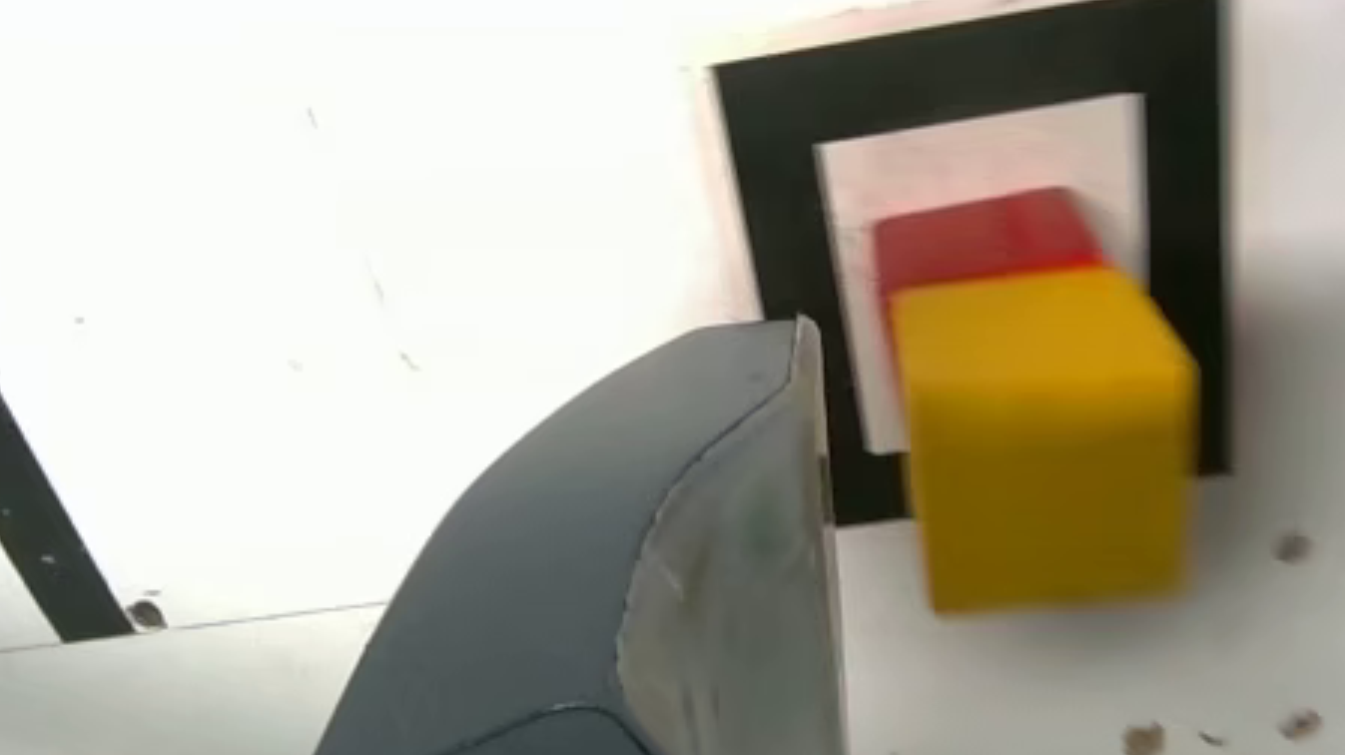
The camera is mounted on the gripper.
**Give your best guess for how wide the yellow cube is. (in cm)**
4.1 cm

**how far away is the yellow cube from the camera in this shot
(in cm)**
16.5 cm

